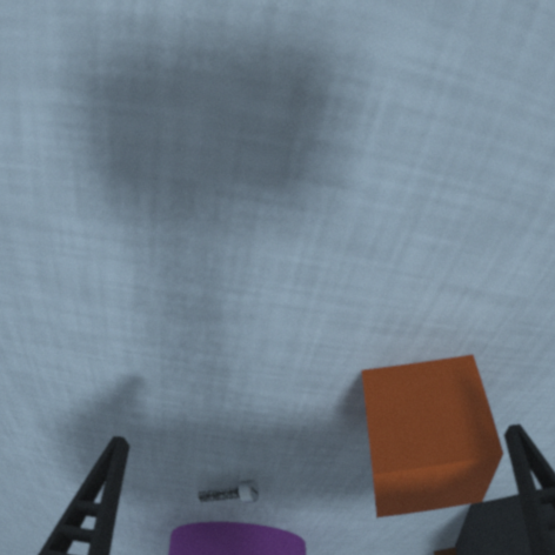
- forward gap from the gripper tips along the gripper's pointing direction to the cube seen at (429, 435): 0.9 cm
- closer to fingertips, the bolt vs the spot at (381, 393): the spot at (381, 393)
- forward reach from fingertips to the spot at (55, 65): 3.7 cm
